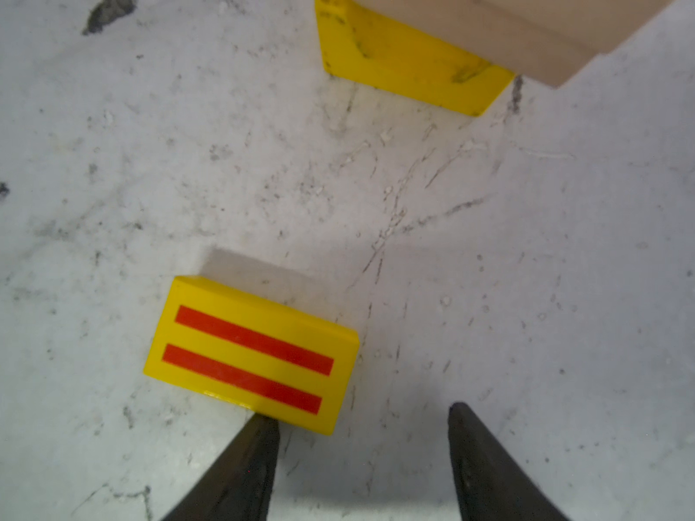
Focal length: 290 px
Straight-line distance, gripper fingertips to the striped yellow block at pixel column 251, row 356? Use cm.
Answer: 3.9
